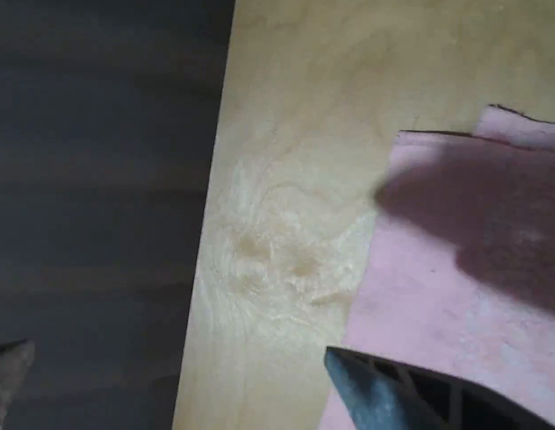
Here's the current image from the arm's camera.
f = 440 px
Question: Next: the spot at 237,273 or the pink towel @ 542,284, which is closer to the camera?
Answer: pink towel @ 542,284

Question: Next: the spot at 265,400 or the spot at 167,428, which is closer to the camera?
Answer: spot at 265,400

Question: Next: the spot at 227,39 or the spot at 530,173, which is closer to the camera?
Answer: spot at 530,173

Question: If I'm looking through this camera, how far away is the spot at 15,110 (cm)? Just the number.
Answer: 64.9

